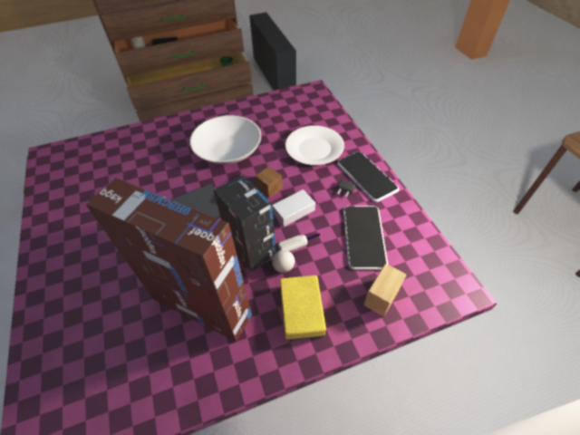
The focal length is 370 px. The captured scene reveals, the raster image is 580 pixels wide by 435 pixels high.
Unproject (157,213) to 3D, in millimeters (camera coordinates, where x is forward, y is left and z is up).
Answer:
(453, 164, 5)

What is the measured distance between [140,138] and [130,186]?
548 mm

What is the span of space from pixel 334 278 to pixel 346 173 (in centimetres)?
28.1

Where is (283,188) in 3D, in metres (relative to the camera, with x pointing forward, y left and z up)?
(0.849, 0.016, 0.068)

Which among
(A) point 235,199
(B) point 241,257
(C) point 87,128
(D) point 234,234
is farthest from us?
(C) point 87,128

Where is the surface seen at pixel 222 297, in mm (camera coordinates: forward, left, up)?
(505, 93, -111)

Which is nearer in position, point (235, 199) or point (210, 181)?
point (235, 199)

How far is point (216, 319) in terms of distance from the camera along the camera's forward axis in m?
0.584

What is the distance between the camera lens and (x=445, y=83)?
251.7 cm

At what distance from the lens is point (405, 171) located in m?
2.008

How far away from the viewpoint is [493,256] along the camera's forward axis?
1.665 meters

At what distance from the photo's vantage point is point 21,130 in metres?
2.294

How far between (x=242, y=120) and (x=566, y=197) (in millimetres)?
1802

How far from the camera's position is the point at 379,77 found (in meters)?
2.582

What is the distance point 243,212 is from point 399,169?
1599mm

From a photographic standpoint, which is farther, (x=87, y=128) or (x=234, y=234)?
(x=87, y=128)

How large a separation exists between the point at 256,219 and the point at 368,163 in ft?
1.281

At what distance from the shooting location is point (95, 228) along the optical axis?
78.8cm

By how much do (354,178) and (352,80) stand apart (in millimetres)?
1946

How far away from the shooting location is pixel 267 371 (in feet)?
1.970

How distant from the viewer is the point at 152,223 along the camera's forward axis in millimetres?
443

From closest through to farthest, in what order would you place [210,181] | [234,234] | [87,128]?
[234,234], [210,181], [87,128]

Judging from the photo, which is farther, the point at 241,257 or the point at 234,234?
the point at 241,257
